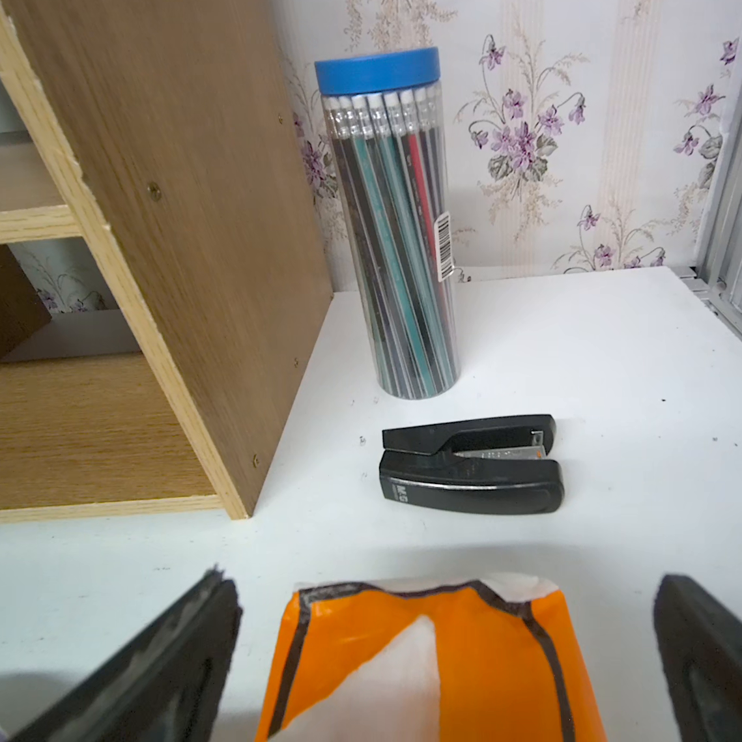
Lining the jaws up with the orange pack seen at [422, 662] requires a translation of 0cm to the left and 3cm down.
